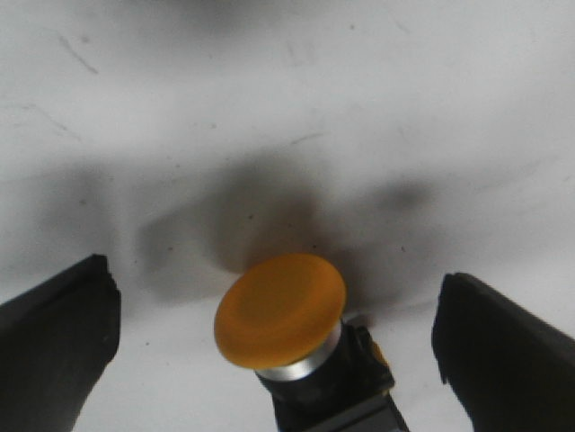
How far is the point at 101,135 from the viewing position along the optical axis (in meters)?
0.118

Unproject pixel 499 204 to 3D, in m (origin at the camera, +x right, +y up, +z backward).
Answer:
(0.070, -0.003, -0.147)

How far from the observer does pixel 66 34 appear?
0.109 m

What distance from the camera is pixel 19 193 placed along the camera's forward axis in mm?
120

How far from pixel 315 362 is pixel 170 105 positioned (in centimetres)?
7.8

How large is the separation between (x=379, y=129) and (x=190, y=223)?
2.47 inches

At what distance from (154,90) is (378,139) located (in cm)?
6.5

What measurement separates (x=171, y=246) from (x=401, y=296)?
79 mm

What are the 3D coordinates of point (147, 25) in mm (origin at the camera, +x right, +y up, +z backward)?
(-35, 43, -112)

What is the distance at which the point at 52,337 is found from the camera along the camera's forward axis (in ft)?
0.251

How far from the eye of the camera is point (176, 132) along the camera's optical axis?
0.398 ft

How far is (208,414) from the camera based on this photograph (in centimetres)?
15.6

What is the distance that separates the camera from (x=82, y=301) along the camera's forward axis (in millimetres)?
85

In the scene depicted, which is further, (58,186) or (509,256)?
(509,256)

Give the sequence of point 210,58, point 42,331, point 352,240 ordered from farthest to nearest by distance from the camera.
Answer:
1. point 352,240
2. point 210,58
3. point 42,331

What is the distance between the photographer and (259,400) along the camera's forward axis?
157 mm

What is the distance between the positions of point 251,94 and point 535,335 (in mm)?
87

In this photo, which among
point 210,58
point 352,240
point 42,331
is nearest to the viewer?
point 42,331

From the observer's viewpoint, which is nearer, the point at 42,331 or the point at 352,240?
the point at 42,331

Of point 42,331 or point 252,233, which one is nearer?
point 42,331

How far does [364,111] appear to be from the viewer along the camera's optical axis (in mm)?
128

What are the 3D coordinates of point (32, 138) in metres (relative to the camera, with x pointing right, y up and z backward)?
(-0.066, 0.015, -0.116)

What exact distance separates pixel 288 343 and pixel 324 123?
61 millimetres
